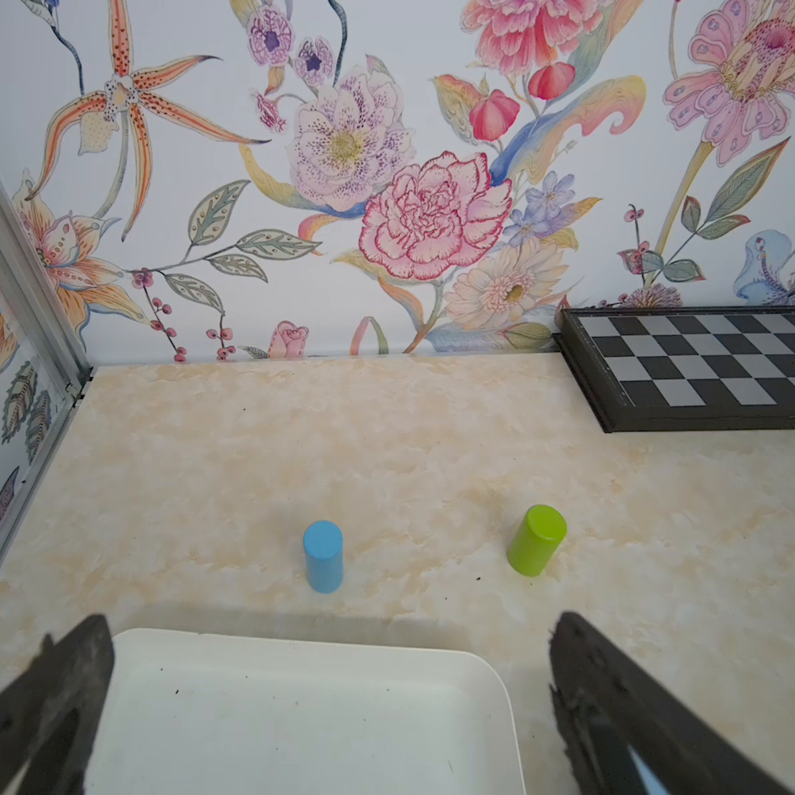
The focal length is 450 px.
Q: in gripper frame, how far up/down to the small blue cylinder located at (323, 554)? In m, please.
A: You'd move 0.160 metres down.
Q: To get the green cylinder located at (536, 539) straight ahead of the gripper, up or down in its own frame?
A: Shift down.
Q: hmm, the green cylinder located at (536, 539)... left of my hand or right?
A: Right for the green cylinder located at (536, 539).
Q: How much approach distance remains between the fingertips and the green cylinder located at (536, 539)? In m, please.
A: 0.189 metres more.
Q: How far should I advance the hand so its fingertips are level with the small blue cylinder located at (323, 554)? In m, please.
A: That'd be 0.177 metres.
